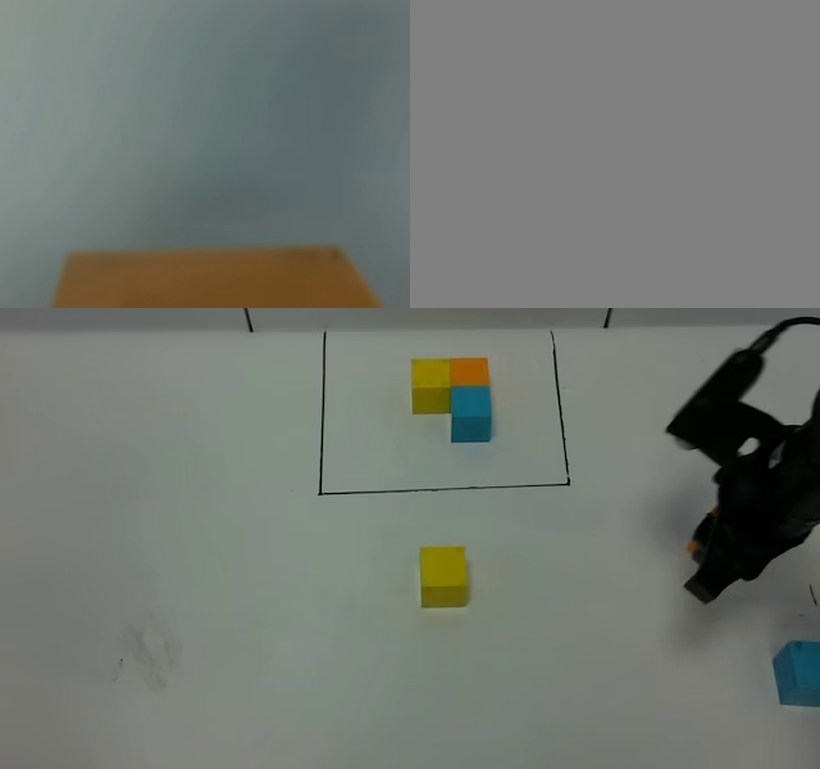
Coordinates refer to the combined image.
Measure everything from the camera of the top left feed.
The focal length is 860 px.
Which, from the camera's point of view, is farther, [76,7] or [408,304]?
[408,304]

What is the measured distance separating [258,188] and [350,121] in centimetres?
2.5

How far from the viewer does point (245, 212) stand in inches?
7.39

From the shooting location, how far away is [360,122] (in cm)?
19.1

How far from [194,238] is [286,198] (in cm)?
2.2

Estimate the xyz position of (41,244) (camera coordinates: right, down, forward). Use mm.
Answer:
(-34, 19, 178)

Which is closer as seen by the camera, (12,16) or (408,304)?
(12,16)

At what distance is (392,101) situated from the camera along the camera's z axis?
192 mm

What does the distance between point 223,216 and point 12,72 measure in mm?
54

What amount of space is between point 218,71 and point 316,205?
0.037 metres

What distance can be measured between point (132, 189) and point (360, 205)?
5.1cm

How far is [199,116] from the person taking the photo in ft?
0.599

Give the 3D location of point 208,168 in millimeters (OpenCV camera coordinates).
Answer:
(1, 3, 185)

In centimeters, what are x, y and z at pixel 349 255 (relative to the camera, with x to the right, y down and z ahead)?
(3.2, 2.3, 19.5)

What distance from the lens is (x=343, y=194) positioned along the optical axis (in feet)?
0.631

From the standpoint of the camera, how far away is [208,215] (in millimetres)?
186

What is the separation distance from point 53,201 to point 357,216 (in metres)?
0.067

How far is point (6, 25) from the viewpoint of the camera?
0.171 meters

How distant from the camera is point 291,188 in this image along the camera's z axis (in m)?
0.189

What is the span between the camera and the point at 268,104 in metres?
0.186
